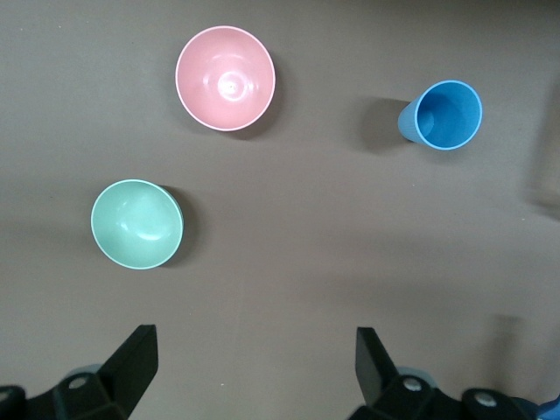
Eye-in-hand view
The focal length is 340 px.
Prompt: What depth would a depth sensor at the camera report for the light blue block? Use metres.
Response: I don't see a light blue block.

Prompt: When you look at this photo, can you tell me which of the two, the pink bowl or the spot at (x=185, y=364), is positioned farther away from the camera that took it?
Response: The farther one is the spot at (x=185, y=364).

Prompt: Point to the blue cup, then give the depth in metres.
Response: (x=445, y=115), 0.478 m

